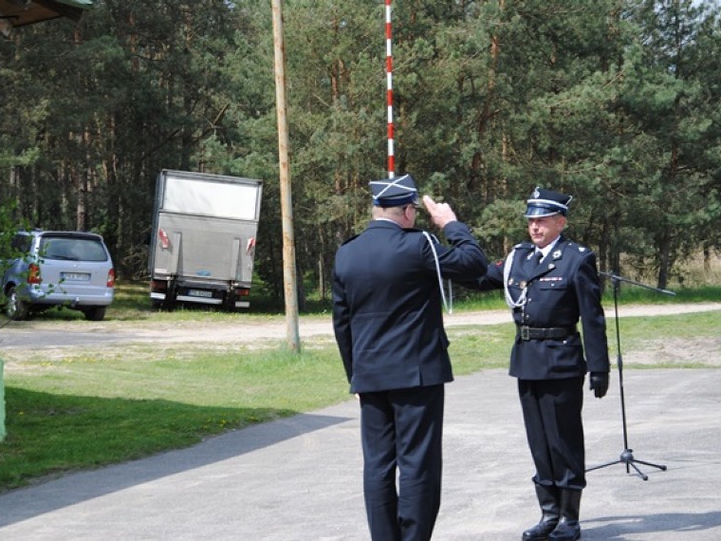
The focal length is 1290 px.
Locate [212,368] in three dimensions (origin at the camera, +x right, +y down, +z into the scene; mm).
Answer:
(-2029, 1350, 17659)

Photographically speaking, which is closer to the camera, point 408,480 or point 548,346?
point 408,480

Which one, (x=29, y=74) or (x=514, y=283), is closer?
(x=514, y=283)

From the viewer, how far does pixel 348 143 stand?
3700cm

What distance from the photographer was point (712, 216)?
45146 millimetres

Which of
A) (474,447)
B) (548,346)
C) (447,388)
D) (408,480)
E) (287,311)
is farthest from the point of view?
(287,311)

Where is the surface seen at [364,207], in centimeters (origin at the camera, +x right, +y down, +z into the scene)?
(13, -189, 3850)

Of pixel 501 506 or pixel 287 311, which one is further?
pixel 287 311

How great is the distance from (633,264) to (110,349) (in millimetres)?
45764

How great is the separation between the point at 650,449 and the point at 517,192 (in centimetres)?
3146

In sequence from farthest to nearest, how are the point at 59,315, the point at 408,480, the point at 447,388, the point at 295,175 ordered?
the point at 295,175, the point at 59,315, the point at 447,388, the point at 408,480

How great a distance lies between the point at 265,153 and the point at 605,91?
35.3 feet

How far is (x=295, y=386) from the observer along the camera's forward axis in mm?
15565

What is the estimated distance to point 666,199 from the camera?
150 feet

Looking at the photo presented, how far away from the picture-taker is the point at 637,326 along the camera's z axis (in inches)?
986

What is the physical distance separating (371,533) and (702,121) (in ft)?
143

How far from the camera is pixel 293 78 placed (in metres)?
39.4

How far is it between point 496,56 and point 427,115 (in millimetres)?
3413

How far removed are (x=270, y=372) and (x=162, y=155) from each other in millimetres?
35327

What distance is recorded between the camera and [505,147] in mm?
43315

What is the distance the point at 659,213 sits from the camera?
4510 cm

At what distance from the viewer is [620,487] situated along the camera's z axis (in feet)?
27.1

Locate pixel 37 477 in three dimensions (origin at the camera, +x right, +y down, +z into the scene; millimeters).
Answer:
(-2347, 1506, 9321)
